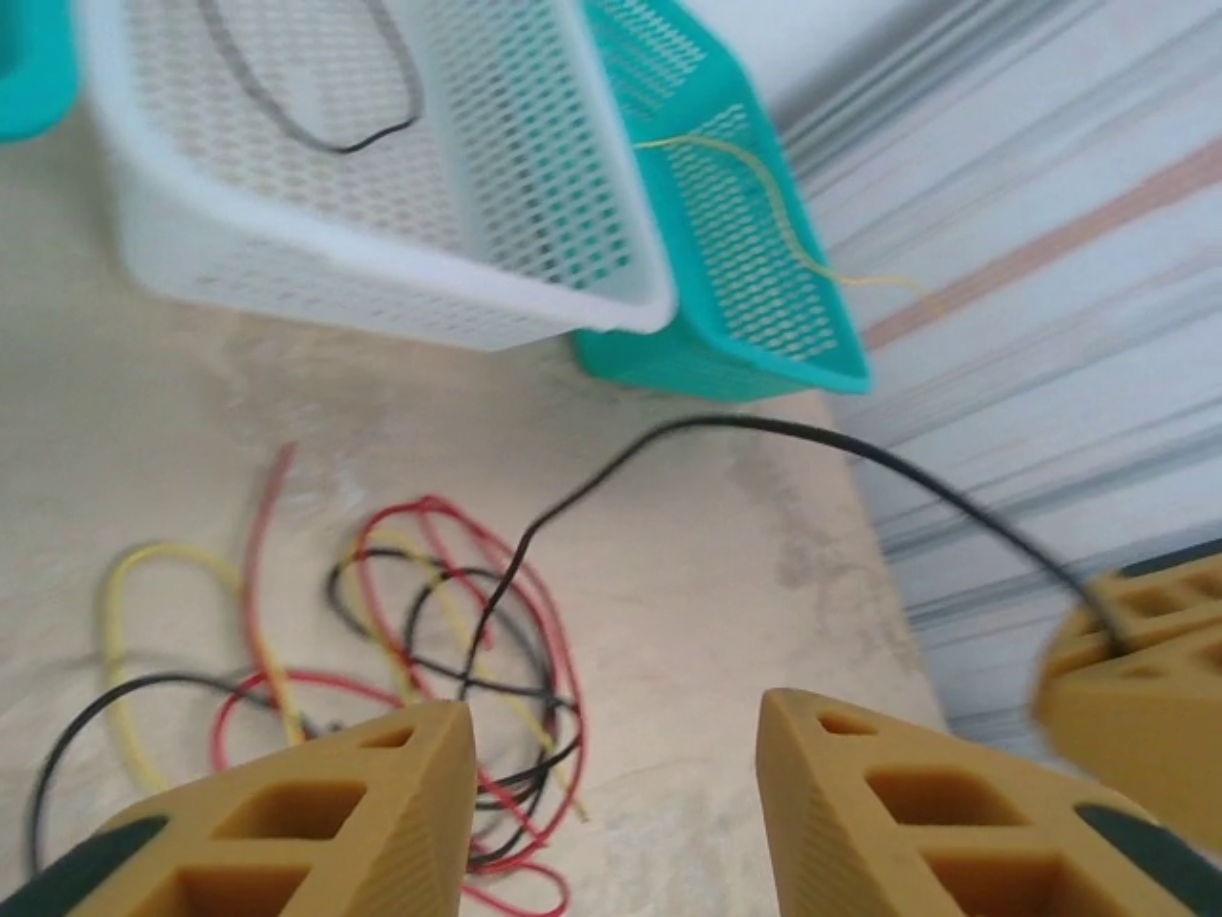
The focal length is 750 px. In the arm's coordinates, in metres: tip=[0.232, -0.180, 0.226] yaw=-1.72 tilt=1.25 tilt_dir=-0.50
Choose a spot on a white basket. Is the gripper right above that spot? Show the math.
White basket: pixel (493, 228)
Spot straight below the gripper: (80, 877)
Offset right in the image ~ 0.081 m
Offset up in the image ~ 0.344 m
Image right, in the arm's axes = (cos(yaw), sin(yaw)) = (cos(-1.72), sin(-1.72)) = (-0.149, -0.989)
Image up, in the arm's axes = (-sin(yaw), cos(yaw)) = (0.989, -0.149)
Move = offset right * image right + offset up * image up = 0.081 * (-0.149, -0.989) + 0.344 * (0.989, -0.149) = (0.328, -0.131) m
Goal = tip + move = (0.232, -0.180) + (0.328, -0.131) = (0.560, -0.311) m
Length of the move = sqrt(0.328**2 + (-0.131)**2) = 0.353 m
Lined up (within 0.02 m)? 0.353 >= 0.02, so no
